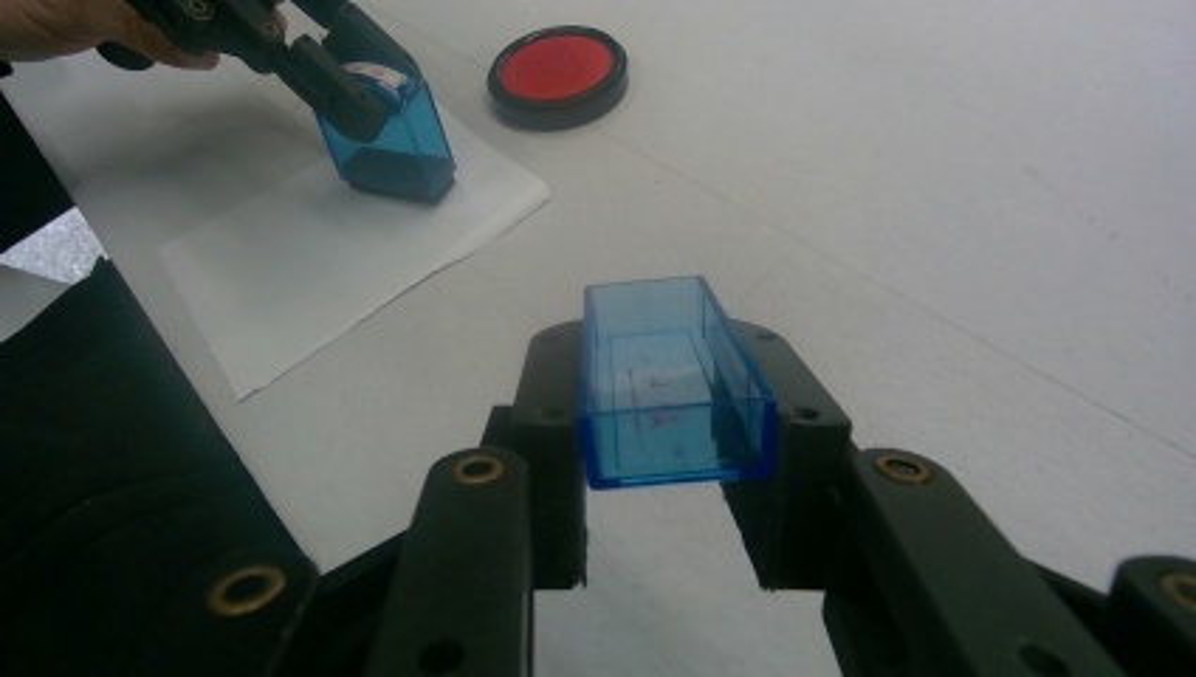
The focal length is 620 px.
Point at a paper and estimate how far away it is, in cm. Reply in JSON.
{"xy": [300, 260], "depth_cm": 26.2}
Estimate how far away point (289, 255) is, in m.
0.265
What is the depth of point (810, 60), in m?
0.295
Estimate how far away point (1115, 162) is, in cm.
23.6
